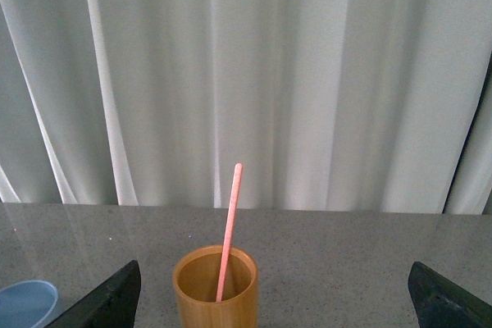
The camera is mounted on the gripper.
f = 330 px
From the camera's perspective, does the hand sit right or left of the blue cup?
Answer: right
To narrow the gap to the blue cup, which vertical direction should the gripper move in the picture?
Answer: down
